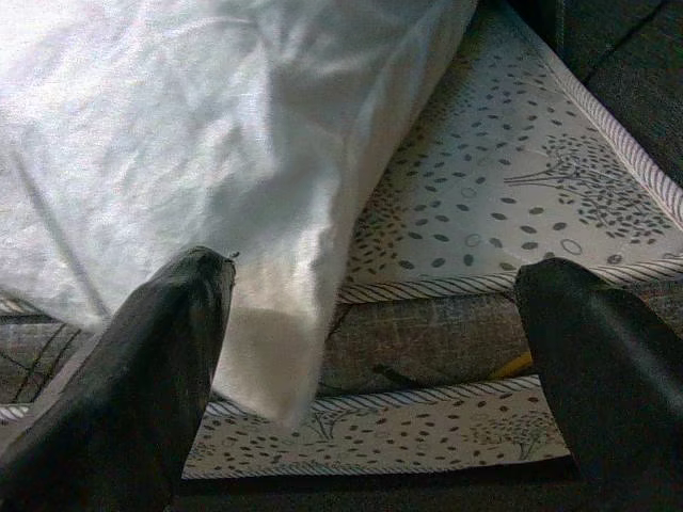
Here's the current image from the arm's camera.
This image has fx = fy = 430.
<question>Find which of the point at (x=184, y=384) and the point at (x=337, y=84) lies farther from the camera.</question>
<answer>point at (x=337, y=84)</answer>
<question>Find which of the point at (x=96, y=202) and the point at (x=419, y=329) lies farther from the camera.</question>
<answer>point at (x=419, y=329)</answer>
<question>Find which of the point at (x=445, y=249) and the point at (x=581, y=127) lies farther from the camera.</question>
<answer>point at (x=581, y=127)</answer>
<question>Let me know the depth of the point at (x=120, y=66). I need it in millimetres. Leave out the unit.</question>
<answer>124</answer>
